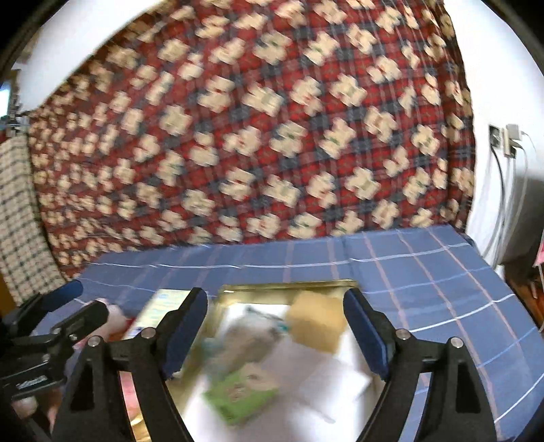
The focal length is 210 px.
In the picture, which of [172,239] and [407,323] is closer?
[407,323]

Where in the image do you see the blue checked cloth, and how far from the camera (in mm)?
[441, 289], 260 mm

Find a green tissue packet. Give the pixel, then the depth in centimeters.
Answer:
(241, 391), 16.2 centimeters

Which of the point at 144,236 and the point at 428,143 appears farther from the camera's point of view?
the point at 144,236

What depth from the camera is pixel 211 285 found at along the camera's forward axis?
38.8 cm

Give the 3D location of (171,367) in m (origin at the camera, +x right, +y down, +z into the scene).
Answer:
(-0.040, 0.052, 0.062)

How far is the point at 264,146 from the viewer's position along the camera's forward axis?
0.406 metres

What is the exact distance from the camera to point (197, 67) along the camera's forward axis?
1.044 ft

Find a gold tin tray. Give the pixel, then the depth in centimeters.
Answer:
(289, 289), 28.8 centimeters

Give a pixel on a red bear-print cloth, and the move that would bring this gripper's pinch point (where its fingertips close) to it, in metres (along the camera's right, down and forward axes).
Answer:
(255, 136), offset (-0.040, -0.239, 0.267)

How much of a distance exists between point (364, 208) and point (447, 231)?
243 millimetres

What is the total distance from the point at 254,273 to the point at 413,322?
29.7cm

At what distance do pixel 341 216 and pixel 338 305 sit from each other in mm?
299

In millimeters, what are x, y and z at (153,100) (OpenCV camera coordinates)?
(-283, -314, 354)

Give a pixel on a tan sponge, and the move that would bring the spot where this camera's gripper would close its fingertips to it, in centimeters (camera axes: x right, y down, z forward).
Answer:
[316,323], offset (4.3, 5.7, 7.4)

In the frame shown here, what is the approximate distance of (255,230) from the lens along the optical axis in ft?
1.679

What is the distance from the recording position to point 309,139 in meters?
0.399

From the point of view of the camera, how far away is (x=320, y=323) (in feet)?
0.658

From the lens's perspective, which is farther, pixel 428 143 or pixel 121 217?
pixel 121 217

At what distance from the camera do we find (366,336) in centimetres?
7.9

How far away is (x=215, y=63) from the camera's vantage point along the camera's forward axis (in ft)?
1.019

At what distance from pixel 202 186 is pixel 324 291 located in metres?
0.349
